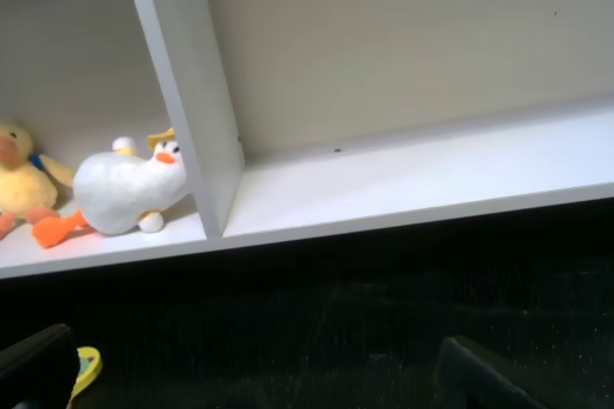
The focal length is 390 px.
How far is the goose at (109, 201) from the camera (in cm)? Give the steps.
Physical size ~ 7.4 cm
Endpoints: (100, 152), (115, 232)
Apparent size = sqrt((115 - 100)**2 + (232 - 152)**2) = 81 px
Depth = focal length * physical size / apparent size = 390 * 7.4 / 81 = 35.6 cm
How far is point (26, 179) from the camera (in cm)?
42.9
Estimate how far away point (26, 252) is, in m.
0.371
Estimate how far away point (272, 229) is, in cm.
31.3
